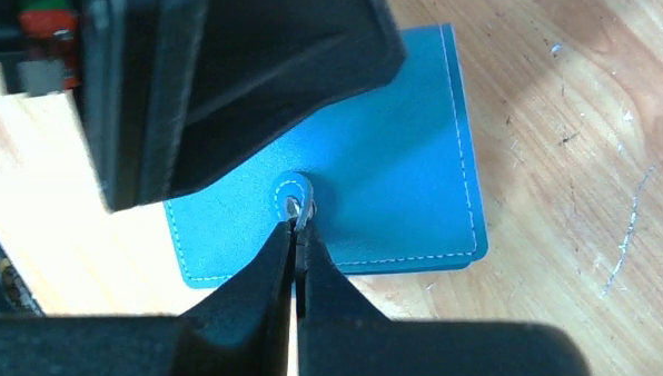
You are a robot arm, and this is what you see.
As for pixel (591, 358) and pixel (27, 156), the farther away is pixel (27, 156).
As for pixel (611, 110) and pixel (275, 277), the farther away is pixel (611, 110).
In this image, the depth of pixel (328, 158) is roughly 15 centimetres.
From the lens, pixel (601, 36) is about 14 centimetres away.
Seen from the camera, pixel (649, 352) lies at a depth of 15 centimetres.
